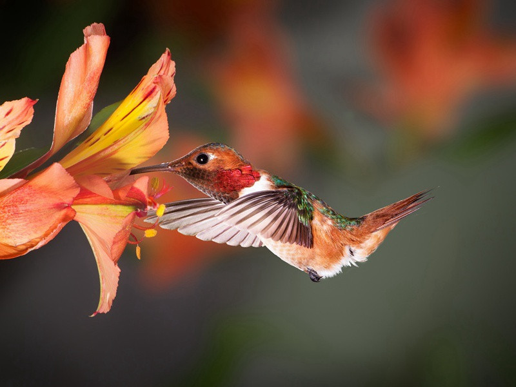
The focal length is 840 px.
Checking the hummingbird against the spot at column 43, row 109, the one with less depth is the hummingbird.
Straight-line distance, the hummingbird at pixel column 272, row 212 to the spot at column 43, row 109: 12.5 cm.
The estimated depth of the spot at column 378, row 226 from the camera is 25.4 cm.
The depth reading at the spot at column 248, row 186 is 22.3 cm.
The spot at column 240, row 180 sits 22.0 cm from the camera.
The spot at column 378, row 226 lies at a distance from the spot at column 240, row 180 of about 5.5 cm.
